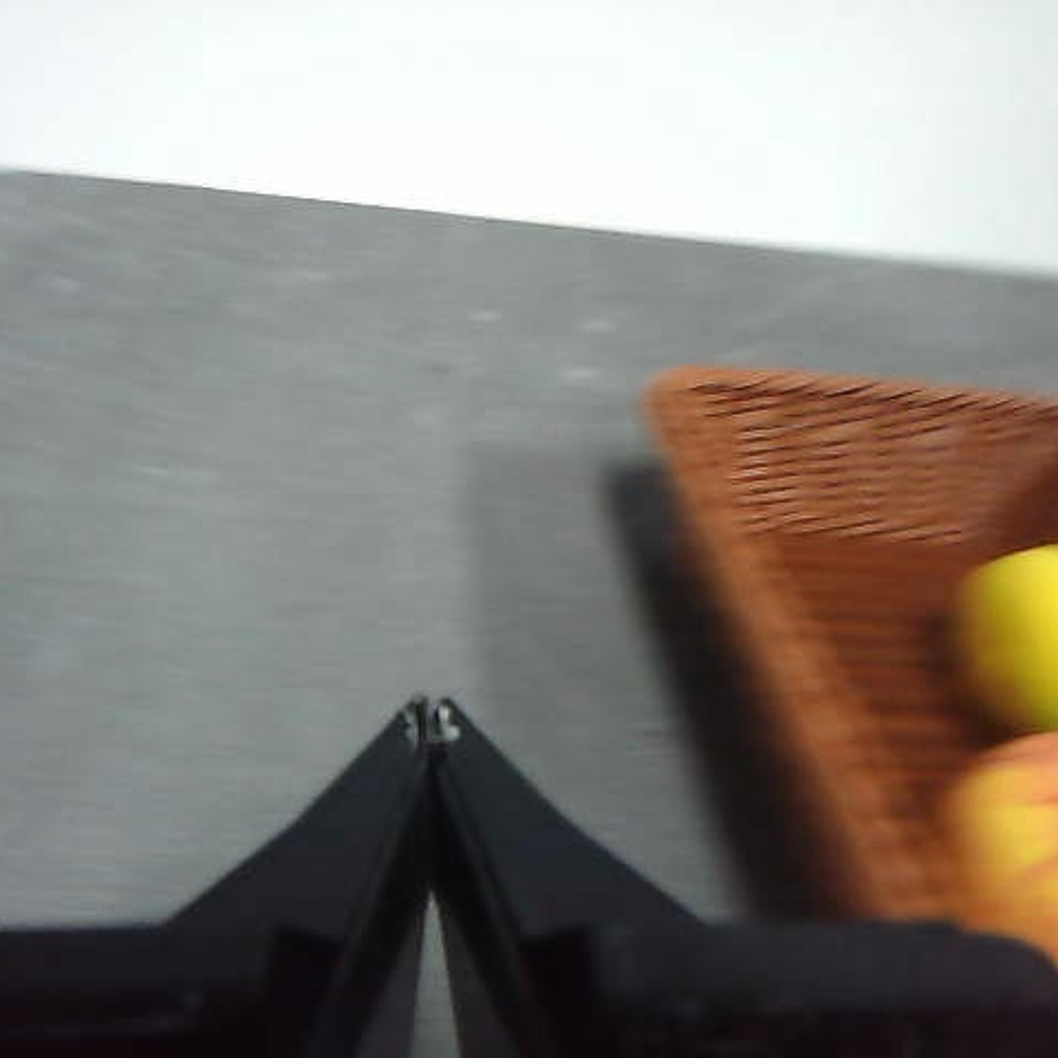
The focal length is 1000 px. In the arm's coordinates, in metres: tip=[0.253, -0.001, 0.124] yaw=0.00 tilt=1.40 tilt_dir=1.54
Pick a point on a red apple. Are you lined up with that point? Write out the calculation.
Red apple: pixel (1041, 849)
Spot straight below the gripper: below the image
Offset right in the image ≈ 0.146 m
Offset up in the image ≈ 0.055 m
Image right, in the arm's axes = (cos(yaw), sin(yaw)) = (cos(0.00), sin(0.00)) = (1.000, 0.000)
Image up, in the arm's axes = (-sin(yaw), cos(yaw)) = (0.000, 1.000)
Move = offset right × image right + offset up × image up = 0.146 × (1.000, 0.000) + 0.055 × (0.000, 1.000) = (0.146, 0.055) m
Target = tip + move = (0.253, -0.001) + (0.146, 0.055) = (0.399, 0.054) m
Length of the move = √(0.146² + 0.055²) = 0.156 m
Lined up (within 0.02 m)? 0.156 ≥ 0.02, so no
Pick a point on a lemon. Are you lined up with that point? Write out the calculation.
Lemon: pixel (1045, 638)
Spot straight below the gripper: below the image
Offset right in the image ≈ 0.181 m
Offset up in the image ≈ 0.125 m
Image right, in the arm's axes = (cos(yaw), sin(yaw)) = (cos(0.00), sin(0.00)) = (1.000, 0.000)
Image up, in the arm's axes = (-sin(yaw), cos(yaw)) = (0.000, 1.000)
Move = offset right × image right + offset up × image up = 0.181 × (1.000, 0.000) + 0.125 × (0.000, 1.000) = (0.181, 0.125) m
Target = tip + move = (0.253, -0.001) + (0.181, 0.125) = (0.434, 0.124) m
Length of the move = √(0.181² + 0.125²) = 0.220 m
Lined up (within 0.02 m)? 0.220 ≥ 0.02, so no
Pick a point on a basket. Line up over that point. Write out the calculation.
Basket: pixel (812, 530)
Spot straight below the gripper: below the image
Offset right in the image ≈ 0.164 m
Offset up in the image ≈ 0.238 m
Image right, in the arm's axes = (cos(yaw), sin(yaw)) = (cos(0.00), sin(0.00)) = (1.000, 0.000)
Image up, in the arm's axes = (-sin(yaw), cos(yaw)) = (0.000, 1.000)
Move = offset right × image right + offset up × image up = 0.164 × (1.000, 0.000) + 0.238 × (0.000, 1.000) = (0.164, 0.238) m
Target = tip + move = (0.253, -0.001) + (0.164, 0.238) = (0.417, 0.237) m
Length of the move = √(0.164² + 0.238²) = 0.289 m
Already lined up (within 0.02 m)? 0.289 ≥ 0.02, so no
